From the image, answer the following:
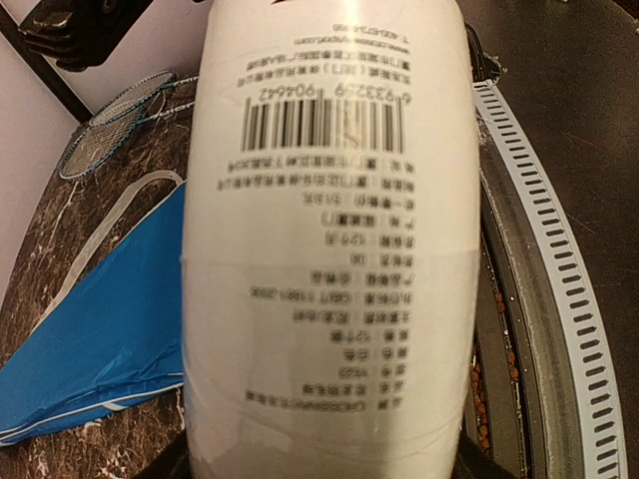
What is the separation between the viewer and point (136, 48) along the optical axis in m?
0.61

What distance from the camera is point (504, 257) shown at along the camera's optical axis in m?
0.25

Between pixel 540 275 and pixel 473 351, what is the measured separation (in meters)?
0.08

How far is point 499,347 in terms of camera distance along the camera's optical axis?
21.9cm

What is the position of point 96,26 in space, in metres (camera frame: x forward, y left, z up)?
(0.076, 0.066, 0.066)

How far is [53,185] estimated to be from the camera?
1.869 feet

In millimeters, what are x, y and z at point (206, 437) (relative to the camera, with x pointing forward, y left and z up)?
(49, 17, -33)

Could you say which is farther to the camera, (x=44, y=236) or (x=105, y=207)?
(x=44, y=236)

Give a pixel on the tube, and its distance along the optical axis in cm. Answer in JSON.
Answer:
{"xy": [324, 249], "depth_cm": 4.1}

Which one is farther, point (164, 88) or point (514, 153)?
point (164, 88)

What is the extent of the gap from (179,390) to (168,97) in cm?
51.4

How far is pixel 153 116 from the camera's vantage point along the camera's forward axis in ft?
1.76

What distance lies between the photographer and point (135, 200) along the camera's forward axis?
1.413 ft

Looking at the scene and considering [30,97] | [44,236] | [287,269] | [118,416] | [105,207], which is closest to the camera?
[287,269]

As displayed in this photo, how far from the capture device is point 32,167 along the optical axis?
579 mm

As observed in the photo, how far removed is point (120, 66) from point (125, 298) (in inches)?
24.38

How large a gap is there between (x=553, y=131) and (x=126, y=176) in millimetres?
573

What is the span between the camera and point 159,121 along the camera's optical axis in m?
0.52
